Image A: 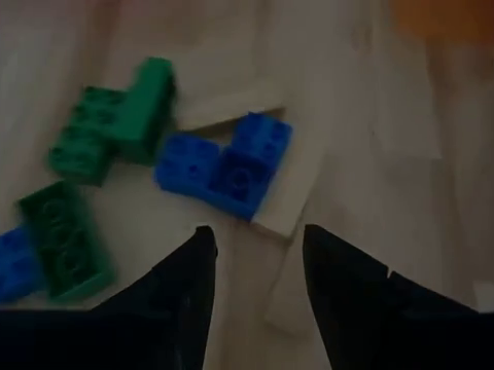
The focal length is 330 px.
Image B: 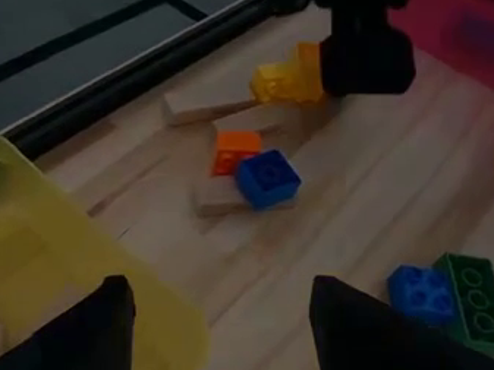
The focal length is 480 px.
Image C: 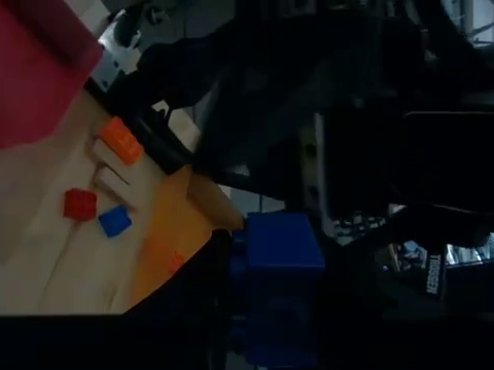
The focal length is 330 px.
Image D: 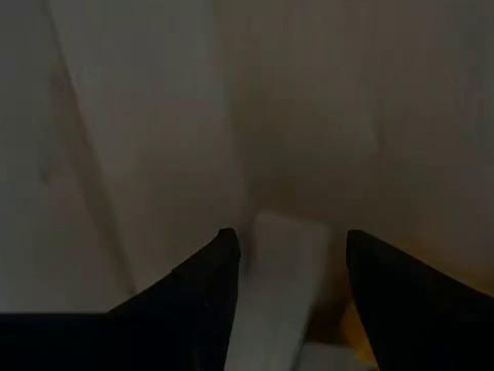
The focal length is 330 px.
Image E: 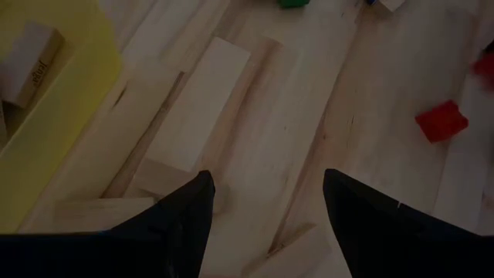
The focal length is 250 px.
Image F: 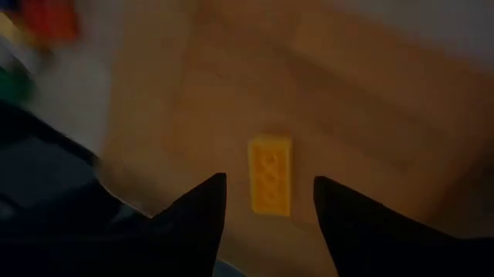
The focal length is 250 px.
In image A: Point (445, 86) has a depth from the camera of 10.0 inches.
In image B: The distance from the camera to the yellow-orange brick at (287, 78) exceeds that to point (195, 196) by 2.8 inches.
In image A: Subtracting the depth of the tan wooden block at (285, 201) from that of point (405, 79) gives 2.4 inches.
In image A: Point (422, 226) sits 8.2 inches from the camera.
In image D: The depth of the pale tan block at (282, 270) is 4.7 inches.
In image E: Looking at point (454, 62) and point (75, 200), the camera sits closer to point (75, 200).
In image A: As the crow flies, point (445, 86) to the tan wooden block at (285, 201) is 6.4 inches.
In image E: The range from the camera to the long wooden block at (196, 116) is 9.4 inches.
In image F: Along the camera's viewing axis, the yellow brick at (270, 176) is 8.1 inches out.
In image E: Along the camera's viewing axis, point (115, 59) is 8.7 inches out.
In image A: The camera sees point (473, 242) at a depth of 8.0 inches.
